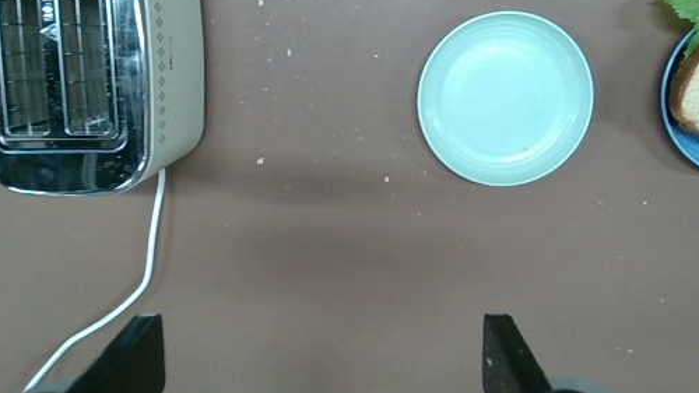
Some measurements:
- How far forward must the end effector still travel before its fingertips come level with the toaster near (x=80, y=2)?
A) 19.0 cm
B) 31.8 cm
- B) 31.8 cm
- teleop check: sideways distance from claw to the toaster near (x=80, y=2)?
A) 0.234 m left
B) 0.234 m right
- A) 0.234 m left
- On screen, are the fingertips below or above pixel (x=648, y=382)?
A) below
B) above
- B) above
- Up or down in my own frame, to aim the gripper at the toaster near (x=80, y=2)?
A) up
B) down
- A) up
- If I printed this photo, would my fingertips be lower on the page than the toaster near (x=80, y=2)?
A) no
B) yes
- B) yes
